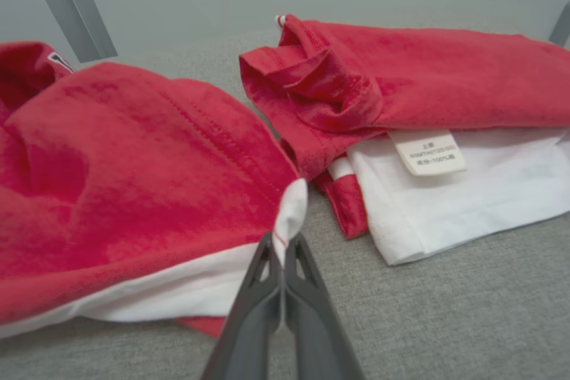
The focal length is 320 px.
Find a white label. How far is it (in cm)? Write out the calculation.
Position in the image: (428, 152)
Edge pixels: (398, 153), (461, 153)
Size in the image = 461 - 398 = 63 px
Physical size ≈ 2.8 cm
Depth = focal length × physical size / size in the image = 320 × 2.8 / 63 = 14.2 cm
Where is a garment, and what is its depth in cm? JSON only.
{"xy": [72, 191], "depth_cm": 12.8}
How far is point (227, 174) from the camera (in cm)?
12.1
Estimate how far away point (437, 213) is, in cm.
13.6
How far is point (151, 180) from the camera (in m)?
0.119
